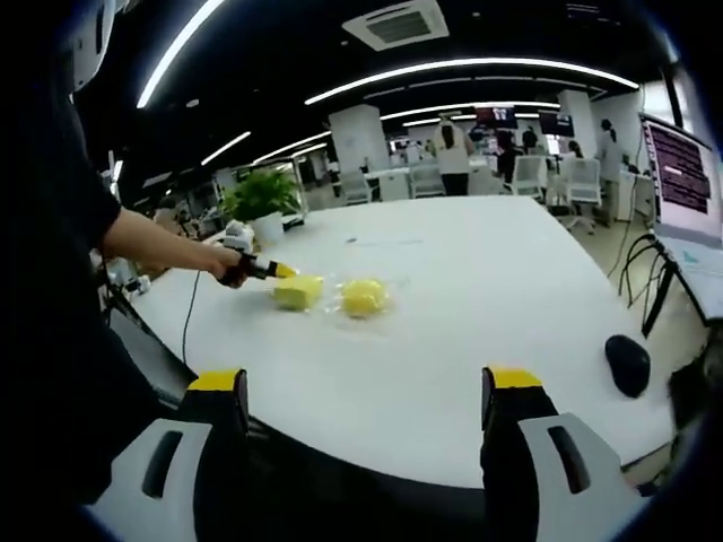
The surface at (x=184, y=209) — depth? 4.35m.
What's the range from the camera to the surface at (x=460, y=331)? 0.32m.
Is the surface at (x=462, y=325) at less than 0.2m from the camera? Reply YES or NO. NO.
So is the surface at (x=217, y=220) further from the camera than 2m, would you say? Reply YES or NO. YES.
Work out how far the surface at (x=205, y=201) is from the camera's viewpoint. 4.70m.
What's the z-distance of the surface at (x=333, y=411) from the camera? 0.24m.
Using depth, how far is the surface at (x=217, y=220) from the surface at (x=184, y=209)? 0.96m.
